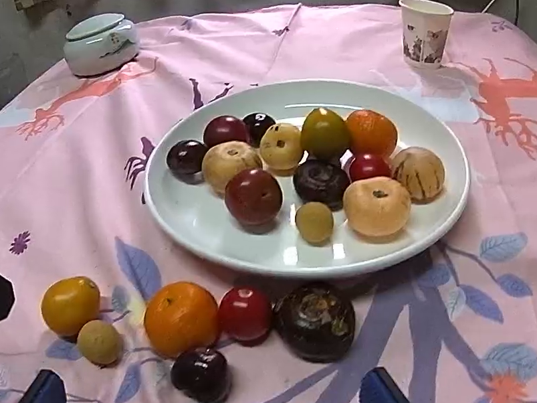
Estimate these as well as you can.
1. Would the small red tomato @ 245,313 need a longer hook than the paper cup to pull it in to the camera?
no
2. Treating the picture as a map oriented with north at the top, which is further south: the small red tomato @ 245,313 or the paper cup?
the small red tomato
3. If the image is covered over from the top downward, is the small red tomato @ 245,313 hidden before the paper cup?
no
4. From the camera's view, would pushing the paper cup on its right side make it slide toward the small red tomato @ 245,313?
yes
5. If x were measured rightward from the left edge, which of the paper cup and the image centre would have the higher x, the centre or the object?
the object
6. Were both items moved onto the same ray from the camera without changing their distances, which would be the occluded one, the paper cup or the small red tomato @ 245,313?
the paper cup
